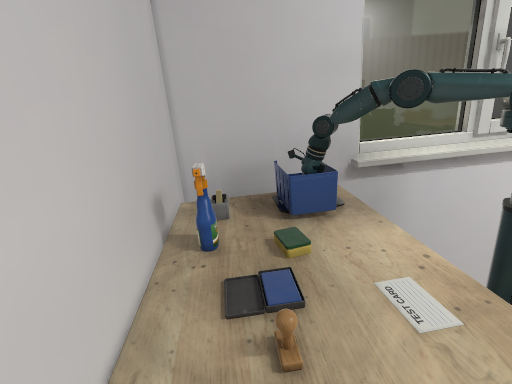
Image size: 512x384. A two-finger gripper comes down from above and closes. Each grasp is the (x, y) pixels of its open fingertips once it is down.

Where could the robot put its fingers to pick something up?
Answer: [[268, 332], [304, 327]]

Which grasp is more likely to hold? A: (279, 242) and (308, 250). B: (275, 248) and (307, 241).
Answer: B

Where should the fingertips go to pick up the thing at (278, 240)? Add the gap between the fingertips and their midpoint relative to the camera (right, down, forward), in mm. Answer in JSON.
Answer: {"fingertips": [[279, 252], [314, 250]], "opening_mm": 84, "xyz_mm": [98, 143, 665]}

